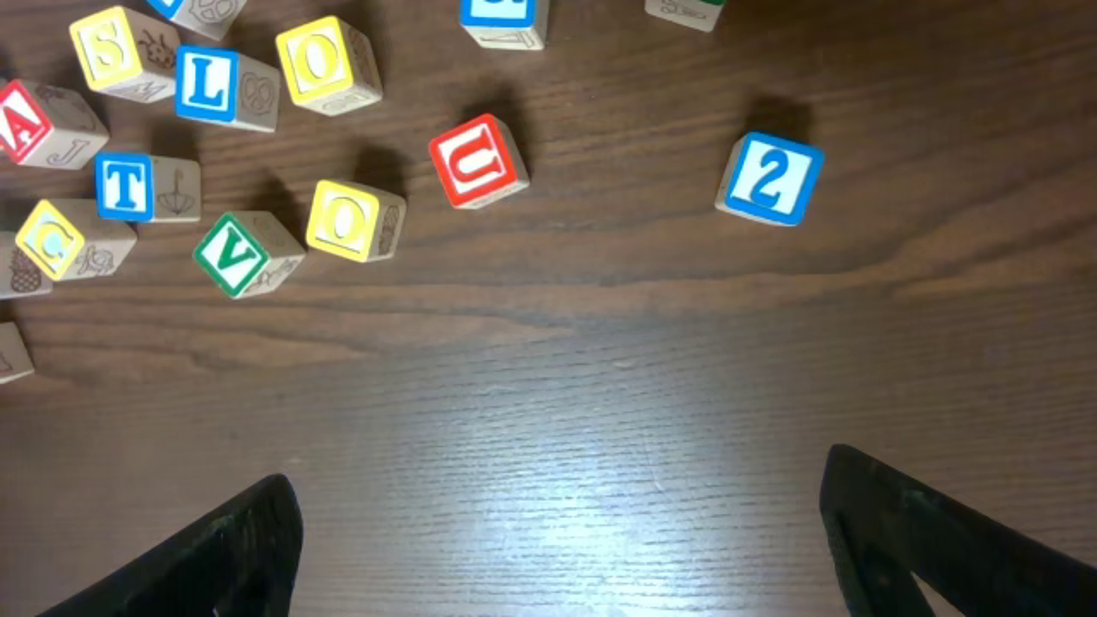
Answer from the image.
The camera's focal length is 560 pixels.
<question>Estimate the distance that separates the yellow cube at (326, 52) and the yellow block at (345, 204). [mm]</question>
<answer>63 mm.</answer>
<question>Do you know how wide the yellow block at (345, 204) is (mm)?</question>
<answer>30 mm.</answer>
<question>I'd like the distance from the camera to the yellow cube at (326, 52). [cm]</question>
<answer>23.0 cm.</answer>
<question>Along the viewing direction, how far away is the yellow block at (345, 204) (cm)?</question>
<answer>23.9 cm.</answer>
